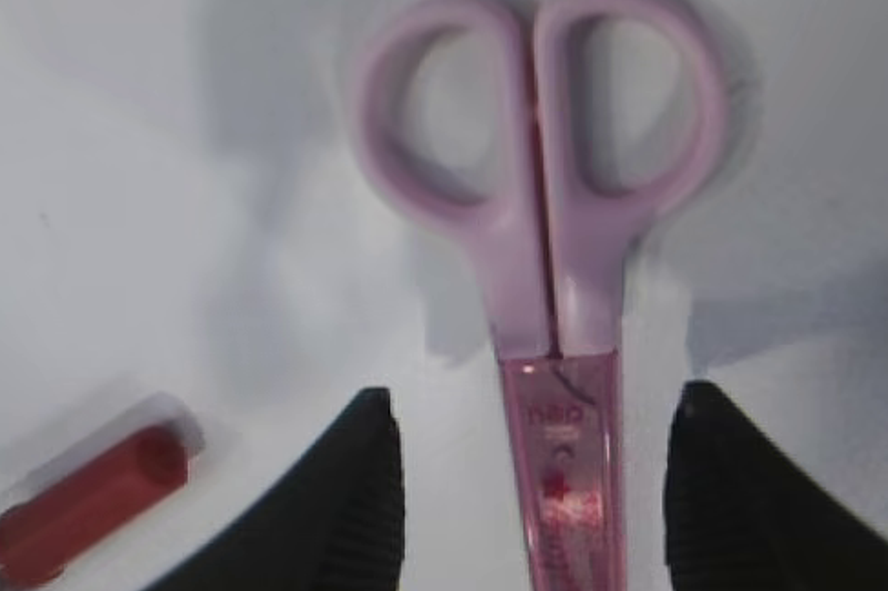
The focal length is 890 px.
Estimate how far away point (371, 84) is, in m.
0.13
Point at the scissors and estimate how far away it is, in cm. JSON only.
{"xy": [547, 239], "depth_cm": 13.2}
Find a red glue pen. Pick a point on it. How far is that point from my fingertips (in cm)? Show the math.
Where the fingertips would meet: at (528, 411), depth ≈ 12.1 cm
Red glue pen: at (30, 544), depth ≈ 14.5 cm
Forward = object depth - fingertip depth = 14.5 - 12.1 = 2.4 cm
Right of the fingertips ≈ -8.0 cm
Down from the fingertips ≈ 2.6 cm
Straight-line distance = sqrt(forward^2 + right^2 + down^2) = sqrt(2.4^2 + (-8.0)^2 + 2.6^2) = 8.7 cm
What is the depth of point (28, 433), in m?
0.15
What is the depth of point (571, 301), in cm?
13.3
